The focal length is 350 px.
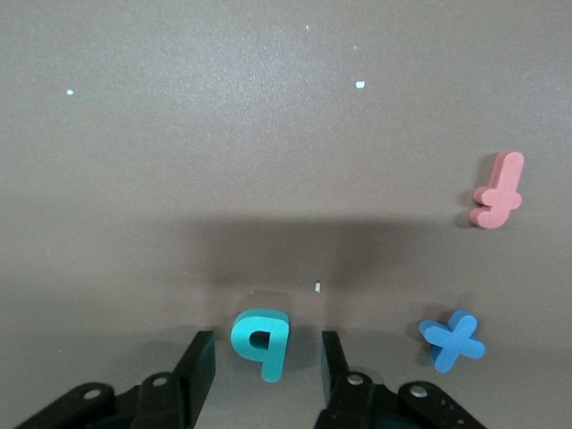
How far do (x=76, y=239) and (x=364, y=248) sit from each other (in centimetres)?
12.9

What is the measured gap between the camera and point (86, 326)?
0.161m

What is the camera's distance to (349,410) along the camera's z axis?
93 mm

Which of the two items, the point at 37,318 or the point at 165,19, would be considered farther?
the point at 37,318

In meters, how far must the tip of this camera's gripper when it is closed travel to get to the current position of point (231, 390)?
0.027

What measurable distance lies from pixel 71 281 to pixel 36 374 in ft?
0.166

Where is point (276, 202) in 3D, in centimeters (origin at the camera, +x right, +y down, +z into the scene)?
(-0.5, -0.7, 15.2)

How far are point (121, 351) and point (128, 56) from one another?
13.2 centimetres

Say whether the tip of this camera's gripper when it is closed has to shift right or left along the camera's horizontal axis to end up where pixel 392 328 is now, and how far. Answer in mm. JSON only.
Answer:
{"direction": "right", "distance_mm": 59}

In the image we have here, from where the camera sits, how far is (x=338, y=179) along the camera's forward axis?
0.493ft

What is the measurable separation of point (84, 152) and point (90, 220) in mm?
30

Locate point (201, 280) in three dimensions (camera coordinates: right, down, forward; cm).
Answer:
(-4.0, 2.8, 15.7)

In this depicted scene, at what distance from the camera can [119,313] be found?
0.159 m

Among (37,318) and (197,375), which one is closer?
(197,375)

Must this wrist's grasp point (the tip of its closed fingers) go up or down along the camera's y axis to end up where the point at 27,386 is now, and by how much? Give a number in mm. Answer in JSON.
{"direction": "down", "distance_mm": 19}

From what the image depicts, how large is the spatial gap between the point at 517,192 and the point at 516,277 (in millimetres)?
39

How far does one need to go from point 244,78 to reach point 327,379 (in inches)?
4.91

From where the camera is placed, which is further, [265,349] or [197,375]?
[265,349]

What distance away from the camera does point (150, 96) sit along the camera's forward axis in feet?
0.473

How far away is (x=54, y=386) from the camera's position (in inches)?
6.51

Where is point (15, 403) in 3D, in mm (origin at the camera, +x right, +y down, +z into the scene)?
(-132, 89, 167)

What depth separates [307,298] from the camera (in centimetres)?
15.9

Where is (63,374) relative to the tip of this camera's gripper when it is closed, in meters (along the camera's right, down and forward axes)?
(-0.097, 0.012, 0.000)

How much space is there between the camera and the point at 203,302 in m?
0.159

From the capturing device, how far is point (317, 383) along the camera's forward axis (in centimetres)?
16.6
